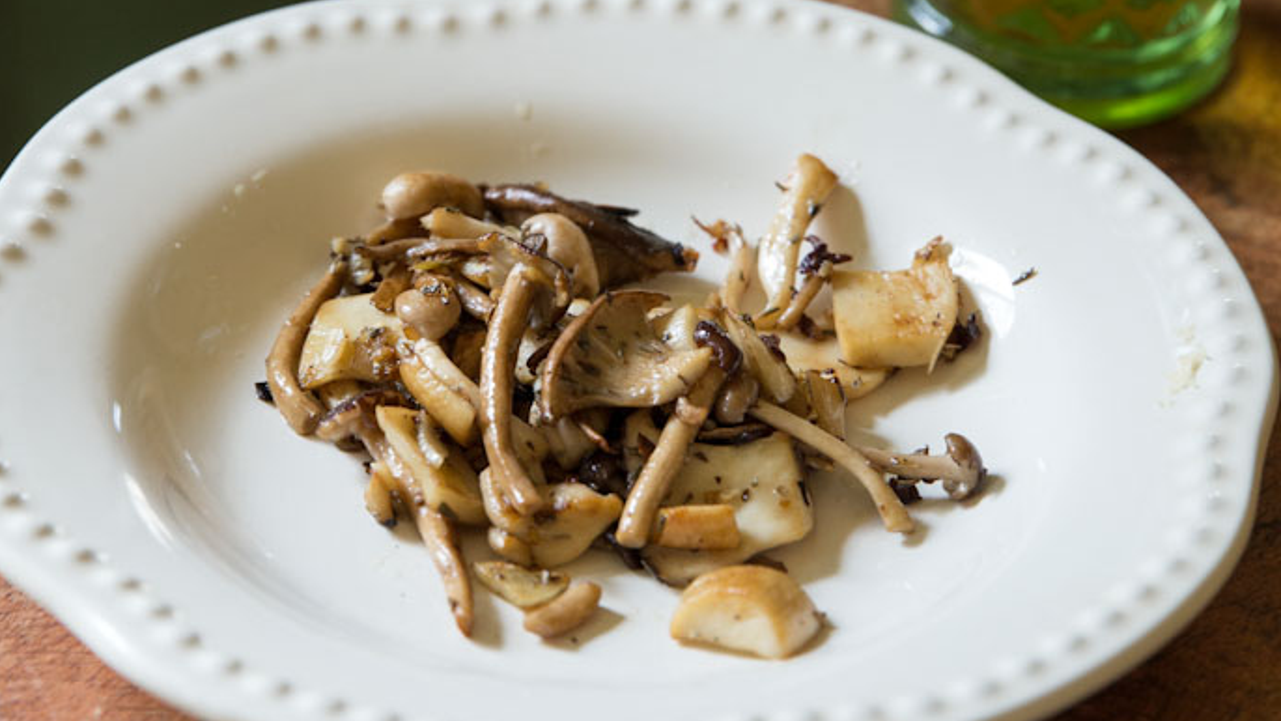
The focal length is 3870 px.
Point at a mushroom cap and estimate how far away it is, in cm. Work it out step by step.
Pixel: (619, 355)
Opposite edges: (540, 380), (701, 346)
Span in pixels = √((701 − 540)² + (380 − 346)²) = 165 px
Actual span ≈ 3.0 cm
Distance = focal length × actual span / span in pixels = 3870 × 3.0 / 165 = 70.4 cm
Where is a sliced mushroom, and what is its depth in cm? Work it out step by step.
Pixel: (501, 402)
Opposite edges: (508, 529), (518, 264)
Span in pixels = √((518 − 508)² + (529 − 264)²) = 265 px
Actual span ≈ 4.7 cm
Distance = focal length × actual span / span in pixels = 3870 × 4.7 / 265 = 68.6 cm
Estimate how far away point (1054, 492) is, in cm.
68.0
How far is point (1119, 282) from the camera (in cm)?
70.8
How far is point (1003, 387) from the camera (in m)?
0.712
